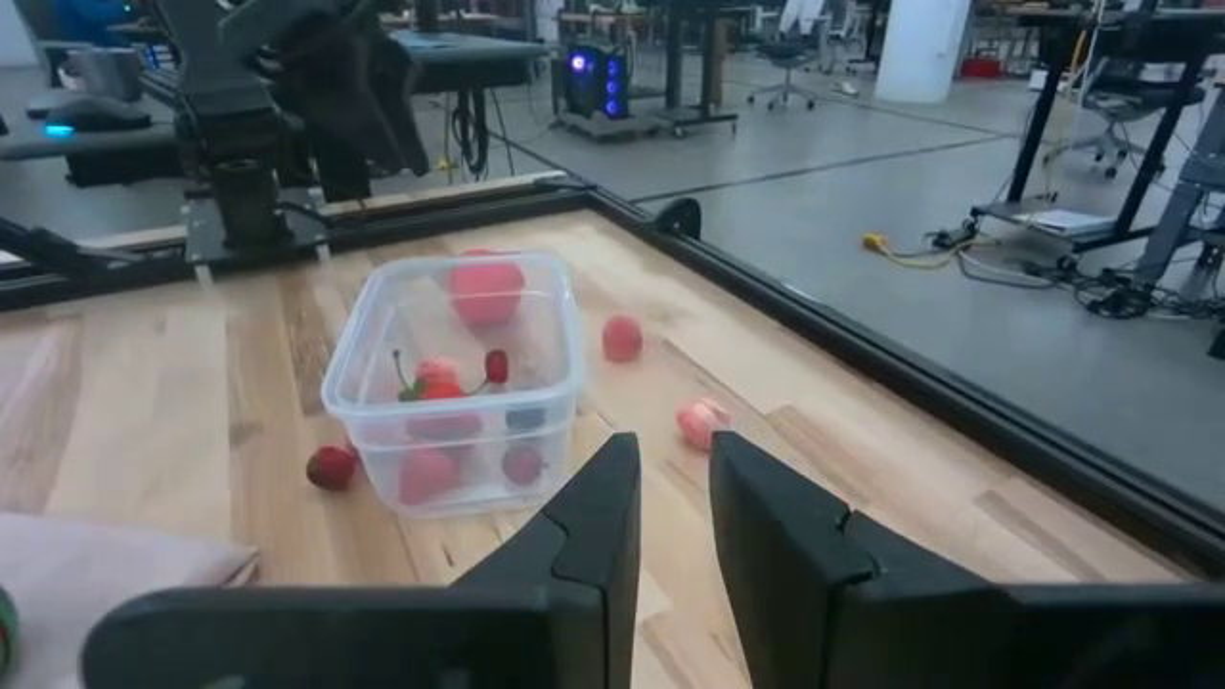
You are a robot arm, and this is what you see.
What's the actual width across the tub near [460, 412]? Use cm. Approx. 11.9 centimetres.
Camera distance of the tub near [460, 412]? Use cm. Approx. 27.4 centimetres.
